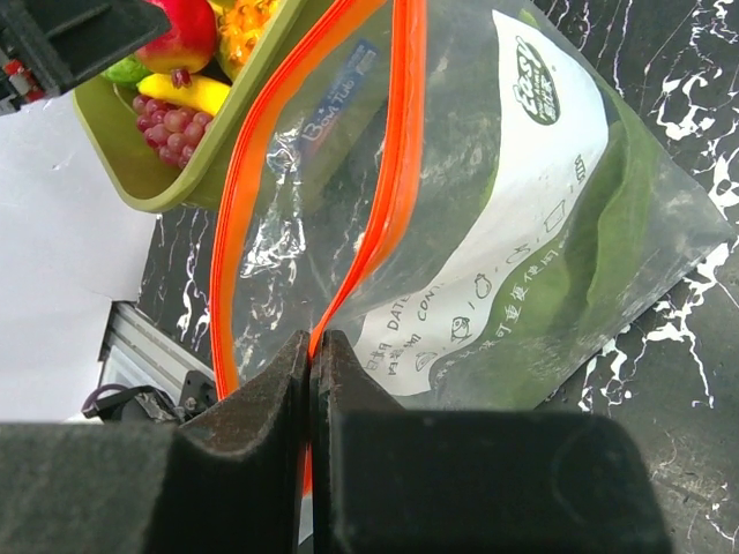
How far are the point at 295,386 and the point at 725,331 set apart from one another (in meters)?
0.296

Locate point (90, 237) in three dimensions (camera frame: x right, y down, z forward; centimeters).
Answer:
(-37.5, -5.4, 64.9)

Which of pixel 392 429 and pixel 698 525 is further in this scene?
pixel 698 525

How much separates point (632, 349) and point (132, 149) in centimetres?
43.8

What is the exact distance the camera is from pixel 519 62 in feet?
0.482

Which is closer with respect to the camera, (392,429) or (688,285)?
(392,429)

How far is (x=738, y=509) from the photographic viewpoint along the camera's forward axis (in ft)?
0.945

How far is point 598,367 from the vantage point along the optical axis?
336 mm

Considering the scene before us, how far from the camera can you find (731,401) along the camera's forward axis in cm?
29.5

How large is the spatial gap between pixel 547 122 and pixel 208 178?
10.60 inches

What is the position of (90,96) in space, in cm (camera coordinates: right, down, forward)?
(-27.6, -17.9, 47.8)

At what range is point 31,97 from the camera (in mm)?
246

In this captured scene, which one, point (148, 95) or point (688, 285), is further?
point (148, 95)

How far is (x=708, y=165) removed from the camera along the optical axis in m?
0.312

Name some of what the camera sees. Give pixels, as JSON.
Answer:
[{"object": "long green leaf", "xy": [607, 248]}]

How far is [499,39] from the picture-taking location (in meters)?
0.142

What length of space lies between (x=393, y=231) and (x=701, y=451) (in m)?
0.287

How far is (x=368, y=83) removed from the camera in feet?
0.532
